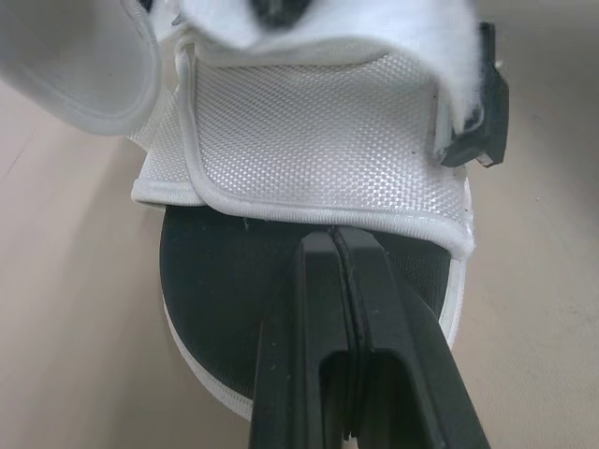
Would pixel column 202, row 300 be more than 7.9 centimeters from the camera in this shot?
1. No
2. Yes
2.

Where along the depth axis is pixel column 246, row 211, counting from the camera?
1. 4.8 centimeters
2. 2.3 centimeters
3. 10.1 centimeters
3.

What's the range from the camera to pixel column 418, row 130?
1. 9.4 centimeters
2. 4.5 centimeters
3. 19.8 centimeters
1.

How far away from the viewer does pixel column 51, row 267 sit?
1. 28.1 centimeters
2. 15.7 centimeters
2.

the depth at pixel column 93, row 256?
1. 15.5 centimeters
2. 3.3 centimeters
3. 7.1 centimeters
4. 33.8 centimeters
1.

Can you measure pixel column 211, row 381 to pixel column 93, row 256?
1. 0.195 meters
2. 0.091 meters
2.

